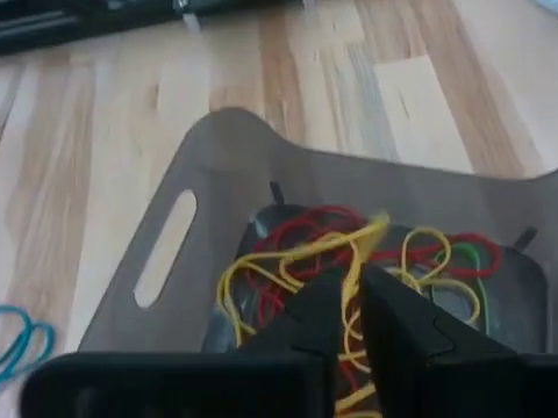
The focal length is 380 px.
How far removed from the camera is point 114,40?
0.367 metres

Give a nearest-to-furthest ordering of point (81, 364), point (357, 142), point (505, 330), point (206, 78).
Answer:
point (81, 364), point (505, 330), point (357, 142), point (206, 78)

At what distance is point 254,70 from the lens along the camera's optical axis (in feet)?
1.024

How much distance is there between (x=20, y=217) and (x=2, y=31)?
0.687 ft

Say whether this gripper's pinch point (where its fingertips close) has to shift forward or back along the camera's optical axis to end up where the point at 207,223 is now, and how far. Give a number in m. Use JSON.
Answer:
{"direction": "forward", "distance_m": 0.101}

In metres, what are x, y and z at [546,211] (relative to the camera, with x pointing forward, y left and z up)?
(0.166, -0.126, -0.001)

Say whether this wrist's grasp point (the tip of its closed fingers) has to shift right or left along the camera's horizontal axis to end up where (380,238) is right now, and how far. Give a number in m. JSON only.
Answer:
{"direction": "right", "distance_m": 0.039}

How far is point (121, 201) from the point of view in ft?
0.904

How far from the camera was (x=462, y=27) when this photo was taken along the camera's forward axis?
0.952 feet

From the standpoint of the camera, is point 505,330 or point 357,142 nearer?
point 505,330

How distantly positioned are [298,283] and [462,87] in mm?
185

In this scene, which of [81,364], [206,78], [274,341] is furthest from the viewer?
[206,78]

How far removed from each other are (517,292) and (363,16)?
0.823 ft

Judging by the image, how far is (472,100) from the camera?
0.255m

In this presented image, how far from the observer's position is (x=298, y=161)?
8.23 inches

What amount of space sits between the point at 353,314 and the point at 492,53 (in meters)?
0.224

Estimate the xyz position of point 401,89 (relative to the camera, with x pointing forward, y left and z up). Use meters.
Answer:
(0.272, -0.091, 0.088)

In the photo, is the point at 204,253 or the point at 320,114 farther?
the point at 320,114

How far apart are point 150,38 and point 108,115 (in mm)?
91

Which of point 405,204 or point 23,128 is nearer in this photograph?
point 405,204

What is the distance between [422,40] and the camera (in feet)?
0.957

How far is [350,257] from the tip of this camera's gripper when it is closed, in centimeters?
10.7

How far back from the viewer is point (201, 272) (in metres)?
0.213

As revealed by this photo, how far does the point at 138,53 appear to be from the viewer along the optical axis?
351mm

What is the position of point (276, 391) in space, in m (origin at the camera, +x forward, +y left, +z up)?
(0.036, 0.000, -0.018)

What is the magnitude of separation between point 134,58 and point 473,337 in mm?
364

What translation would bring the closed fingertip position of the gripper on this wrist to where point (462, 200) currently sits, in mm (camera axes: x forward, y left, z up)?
(82, -75, 24)
